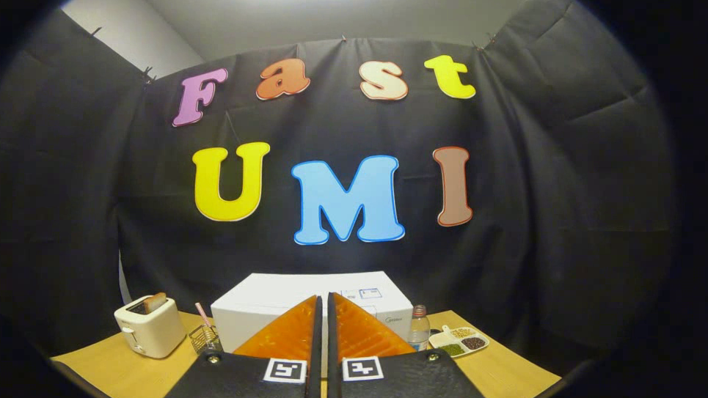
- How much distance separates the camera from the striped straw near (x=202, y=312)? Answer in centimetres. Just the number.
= 49.3
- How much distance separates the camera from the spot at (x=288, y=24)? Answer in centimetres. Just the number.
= 160.1
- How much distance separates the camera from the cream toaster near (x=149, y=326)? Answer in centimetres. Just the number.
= 32.9
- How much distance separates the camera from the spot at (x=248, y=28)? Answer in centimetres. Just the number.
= 155.9
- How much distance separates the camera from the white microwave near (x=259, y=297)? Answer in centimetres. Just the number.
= 45.6
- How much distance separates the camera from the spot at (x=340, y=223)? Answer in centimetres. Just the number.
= 72.3
